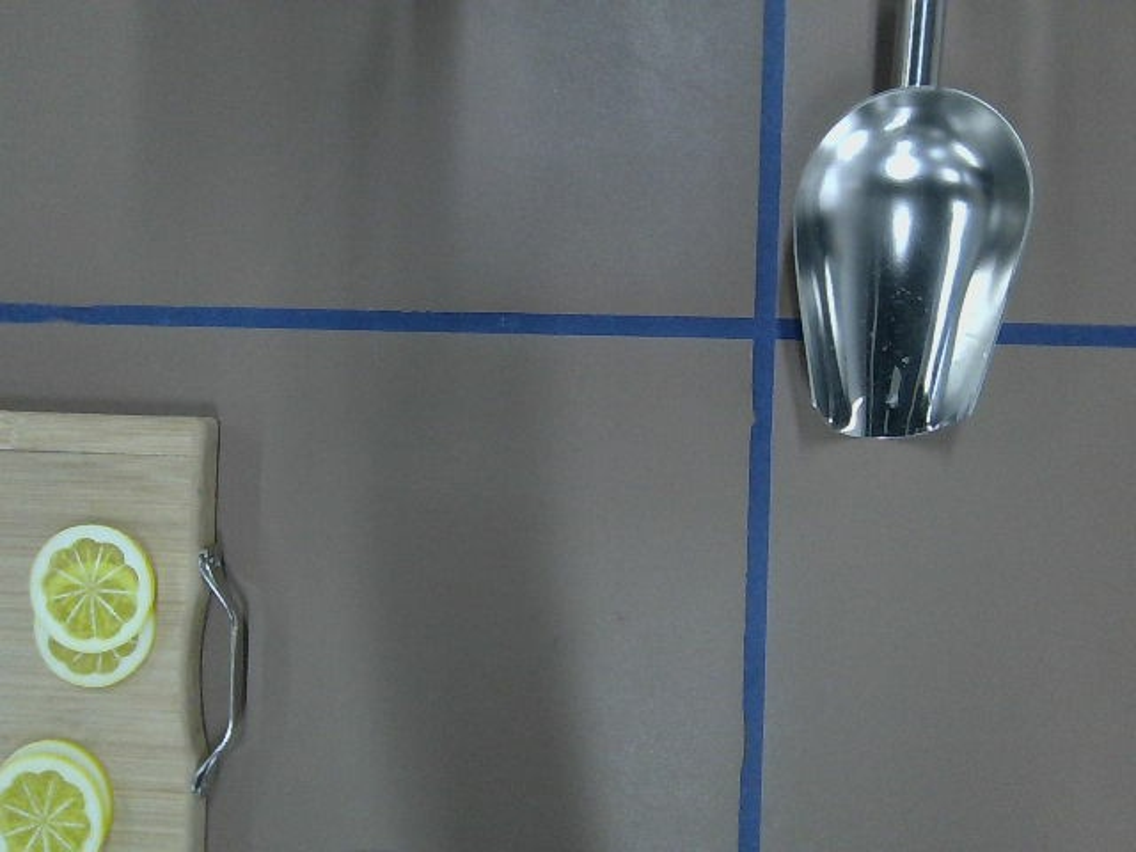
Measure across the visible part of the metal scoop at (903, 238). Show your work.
True span ≈ 14.9 cm
Edges: (847, 434), (947, 90)
Span in pixels = √((947 - 847)² + (434 - 90)²) = 358 px
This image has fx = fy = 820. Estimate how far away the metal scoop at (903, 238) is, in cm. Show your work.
Depth = focal length × true span / span in pixels = 820 × 14.9 / 358 = 34.1 cm
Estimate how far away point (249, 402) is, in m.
0.400
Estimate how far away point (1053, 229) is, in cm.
37.7
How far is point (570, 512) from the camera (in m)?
0.391
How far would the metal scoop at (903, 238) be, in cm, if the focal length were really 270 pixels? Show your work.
Depth = focal length × true span / span in pixels = 270 × 14.9 / 358 = 11.2 cm
